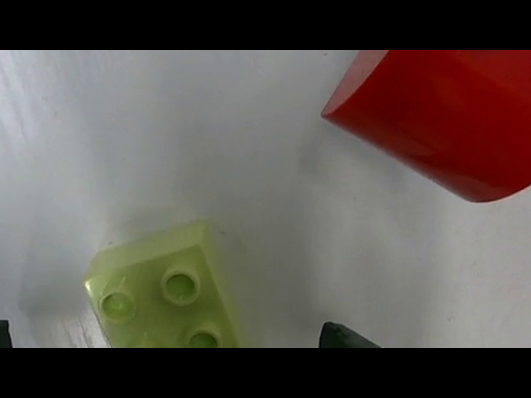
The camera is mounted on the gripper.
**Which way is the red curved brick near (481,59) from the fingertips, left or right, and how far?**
1.8 in to the right

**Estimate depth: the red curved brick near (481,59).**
2.8 in

